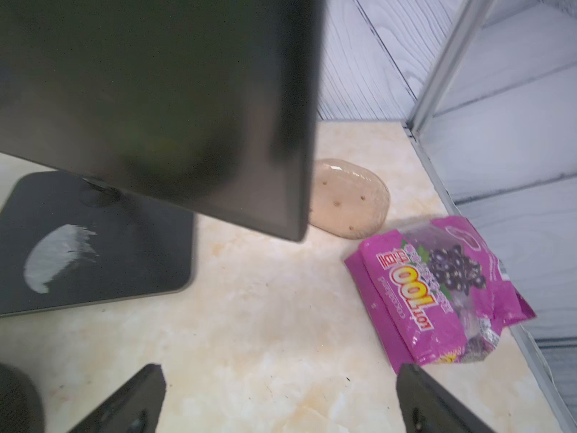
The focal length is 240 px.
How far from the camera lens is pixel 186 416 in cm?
21.4

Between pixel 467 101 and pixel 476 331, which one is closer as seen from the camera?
pixel 476 331

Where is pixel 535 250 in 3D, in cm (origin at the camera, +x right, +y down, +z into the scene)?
(31.6, 4.1, 31.6)

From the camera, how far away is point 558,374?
26.8 centimetres

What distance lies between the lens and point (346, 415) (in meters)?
0.22

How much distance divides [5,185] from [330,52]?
529mm

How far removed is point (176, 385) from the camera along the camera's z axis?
22.6 cm

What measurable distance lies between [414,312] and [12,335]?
40.4cm

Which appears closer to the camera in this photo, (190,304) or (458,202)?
(190,304)

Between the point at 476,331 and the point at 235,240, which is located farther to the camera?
the point at 235,240

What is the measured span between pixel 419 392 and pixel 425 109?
0.51 meters

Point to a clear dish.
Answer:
(352,202)

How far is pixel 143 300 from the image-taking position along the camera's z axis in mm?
265

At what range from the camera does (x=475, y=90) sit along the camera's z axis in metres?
0.40

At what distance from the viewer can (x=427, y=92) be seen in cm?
46.2

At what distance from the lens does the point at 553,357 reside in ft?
0.91

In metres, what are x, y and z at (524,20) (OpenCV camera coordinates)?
(0.304, -0.235, 0.330)

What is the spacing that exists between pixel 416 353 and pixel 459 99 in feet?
1.32
